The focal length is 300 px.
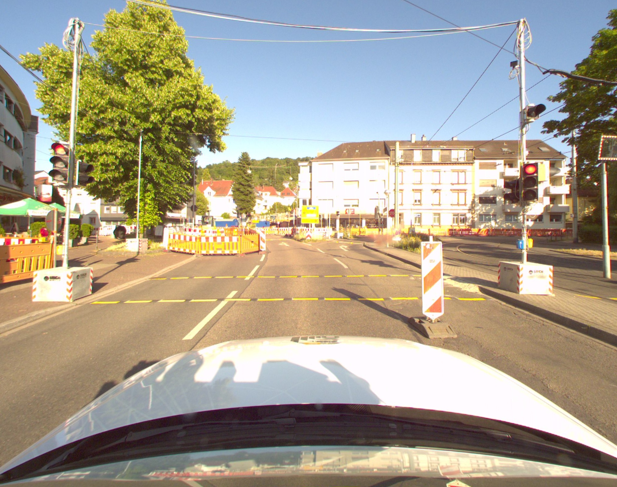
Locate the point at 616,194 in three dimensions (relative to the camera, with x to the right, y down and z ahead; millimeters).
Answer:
(25020, -3924, 23716)

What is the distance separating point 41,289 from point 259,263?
6.46 metres

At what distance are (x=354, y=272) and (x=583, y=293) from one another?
564 centimetres

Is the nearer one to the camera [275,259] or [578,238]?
[275,259]

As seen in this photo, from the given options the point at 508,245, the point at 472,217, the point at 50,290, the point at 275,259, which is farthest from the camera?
the point at 472,217

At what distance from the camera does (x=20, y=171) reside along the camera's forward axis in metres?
25.8

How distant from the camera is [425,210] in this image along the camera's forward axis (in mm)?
46753

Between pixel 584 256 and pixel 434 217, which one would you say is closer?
pixel 584 256

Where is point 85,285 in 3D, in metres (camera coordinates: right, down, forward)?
(-4.90, 0.90, 6.68)

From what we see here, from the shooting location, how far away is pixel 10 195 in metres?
22.3

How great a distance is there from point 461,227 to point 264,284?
46196mm

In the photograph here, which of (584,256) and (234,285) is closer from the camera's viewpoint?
(234,285)

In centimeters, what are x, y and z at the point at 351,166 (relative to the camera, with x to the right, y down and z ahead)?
(706, -1261, 4818)

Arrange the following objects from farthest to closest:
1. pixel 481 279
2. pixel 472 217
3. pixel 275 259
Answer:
pixel 472 217, pixel 275 259, pixel 481 279

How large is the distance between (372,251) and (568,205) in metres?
45.2

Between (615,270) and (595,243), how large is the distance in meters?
17.6

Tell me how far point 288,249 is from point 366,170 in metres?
32.5

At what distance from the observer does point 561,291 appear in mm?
6897

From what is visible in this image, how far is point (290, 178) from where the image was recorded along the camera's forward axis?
4326 centimetres

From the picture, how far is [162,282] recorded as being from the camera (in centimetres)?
849

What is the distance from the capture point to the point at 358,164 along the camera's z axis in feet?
157

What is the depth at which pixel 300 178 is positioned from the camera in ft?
166

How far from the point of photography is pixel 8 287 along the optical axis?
750 cm
